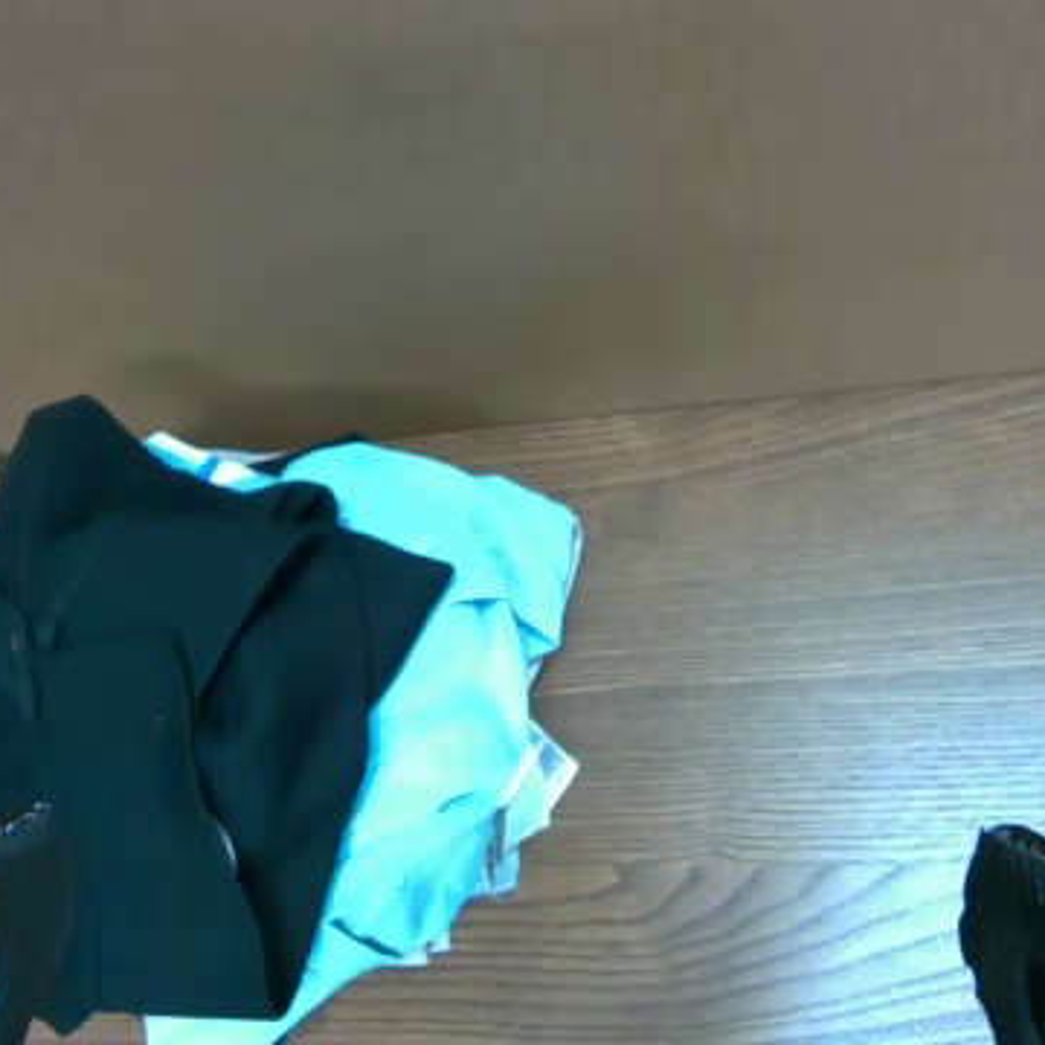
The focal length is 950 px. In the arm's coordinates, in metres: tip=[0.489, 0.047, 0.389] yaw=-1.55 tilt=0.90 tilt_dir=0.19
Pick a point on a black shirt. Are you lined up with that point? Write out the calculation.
Black shirt: at (143, 727)
Spot straight below the gripper: (682, 937)
Error right in the picture ~ -0.162 m
Error up in the picture ~ 0.057 m
Picture right, in the arm's axes = (cos(yaw), sin(yaw)) = (cos(-1.55), sin(-1.55)) = (0.021, -1.000)
Picture up, in the arm's axes = (-sin(yaw), cos(yaw)) = (1.000, 0.021)
Move = error right * picture right + error up * picture up = -0.162 * (0.021, -1.000) + 0.057 * (1.000, 0.021) = (0.054, 0.163) m
New position = tip + move = (0.489, 0.047) + (0.054, 0.163) = (0.543, 0.210) m
Length of the move = sqrt(0.054**2 + 0.163**2) = 0.172 m
Lined up (within 0.02 m)? 0.172 >= 0.02, so no
